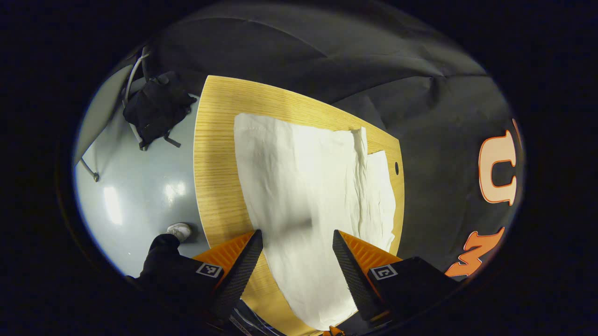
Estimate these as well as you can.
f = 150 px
Which is the far one, the point at (393, 174) or the wooden table seen at (215, 186)? Answer: The point at (393, 174).
Depth order question: does the point at (212, 184) come after the point at (251, 129) going away from the camera? Answer: No.
What depth does the camera see the point at (377, 189) at, in millimeters? Answer: 346 mm.
what is distance of the point at (388, 185) to the camera
Report lengths in millimeters. Answer: 404 mm.
What's the camera's distance to the point at (350, 117), in millimeters? Answer: 301 mm.
